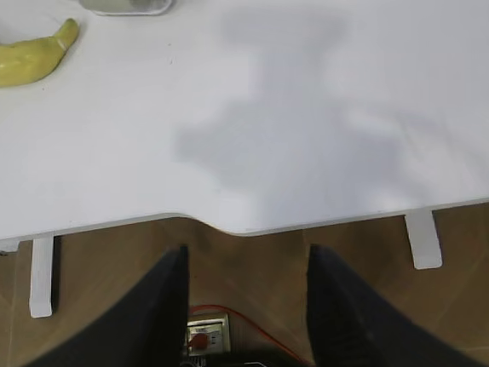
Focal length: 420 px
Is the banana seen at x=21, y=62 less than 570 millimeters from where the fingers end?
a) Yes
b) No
a) Yes
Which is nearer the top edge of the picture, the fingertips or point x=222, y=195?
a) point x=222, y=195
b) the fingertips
a) point x=222, y=195
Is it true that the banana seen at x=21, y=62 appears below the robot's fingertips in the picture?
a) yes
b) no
b) no
